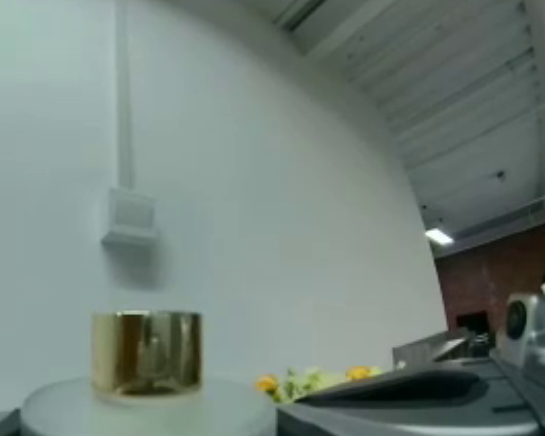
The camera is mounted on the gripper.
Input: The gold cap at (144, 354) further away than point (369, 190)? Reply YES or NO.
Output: NO
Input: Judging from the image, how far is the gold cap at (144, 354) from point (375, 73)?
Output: 220.2 centimetres
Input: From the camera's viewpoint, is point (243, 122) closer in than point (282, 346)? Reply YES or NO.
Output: NO
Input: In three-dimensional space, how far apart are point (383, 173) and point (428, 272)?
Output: 57.0 centimetres
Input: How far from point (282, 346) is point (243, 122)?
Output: 59.3 centimetres
